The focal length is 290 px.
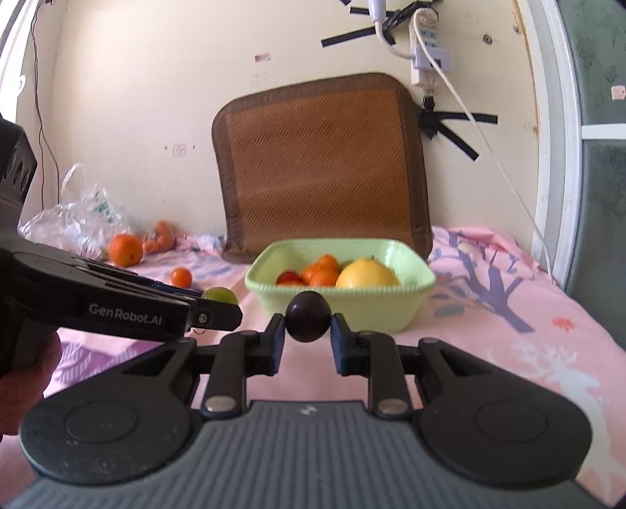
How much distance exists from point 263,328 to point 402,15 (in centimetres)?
55.7

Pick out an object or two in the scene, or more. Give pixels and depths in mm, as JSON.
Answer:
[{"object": "bowl", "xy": [407, 309], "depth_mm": 238}, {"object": "dark purple plum", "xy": [308, 316], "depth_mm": 136}, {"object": "plastic bag", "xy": [74, 223], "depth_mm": 505}]

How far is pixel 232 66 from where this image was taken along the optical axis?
0.497 meters

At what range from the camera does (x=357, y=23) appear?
0.428m

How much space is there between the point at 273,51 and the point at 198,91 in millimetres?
181

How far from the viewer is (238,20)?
461mm

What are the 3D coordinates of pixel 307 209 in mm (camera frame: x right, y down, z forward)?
(3, -76, 533)

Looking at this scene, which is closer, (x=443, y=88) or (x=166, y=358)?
(x=166, y=358)

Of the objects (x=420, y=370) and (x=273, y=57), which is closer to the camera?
(x=420, y=370)

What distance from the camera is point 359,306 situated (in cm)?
23.5

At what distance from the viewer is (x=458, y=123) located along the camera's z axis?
0.451 metres

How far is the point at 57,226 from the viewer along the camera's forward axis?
1.614ft

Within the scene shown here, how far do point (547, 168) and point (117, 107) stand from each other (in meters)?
0.980

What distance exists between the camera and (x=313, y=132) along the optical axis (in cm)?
49.4

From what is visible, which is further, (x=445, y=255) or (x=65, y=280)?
(x=445, y=255)

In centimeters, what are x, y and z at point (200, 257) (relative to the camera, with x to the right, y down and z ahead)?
(-19.9, 1.2, 53.0)

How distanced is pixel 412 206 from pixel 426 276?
0.866ft

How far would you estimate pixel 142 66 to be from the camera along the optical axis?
0.523 meters
